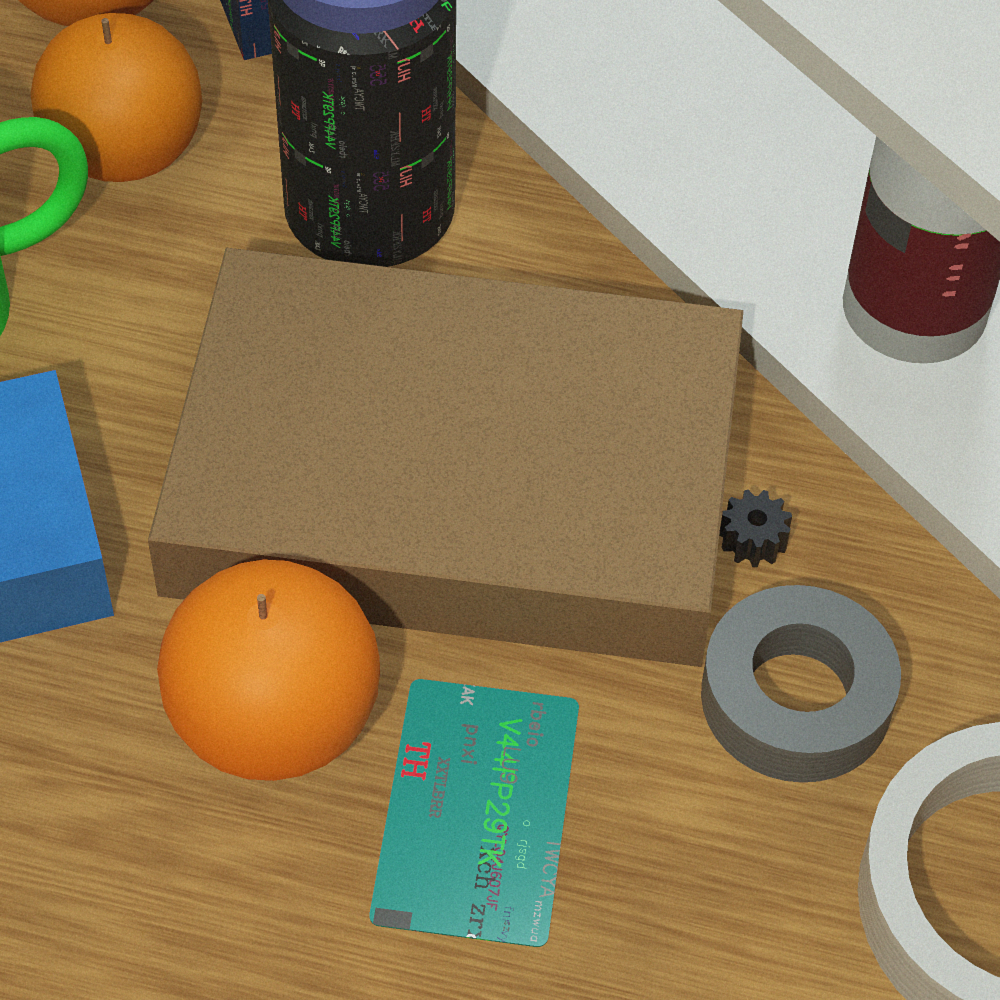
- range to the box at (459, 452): 31.6 inches
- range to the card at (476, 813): 30.2 inches
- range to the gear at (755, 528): 32.1 inches
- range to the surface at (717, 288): 34.2 inches
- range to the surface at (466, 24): 37.0 inches
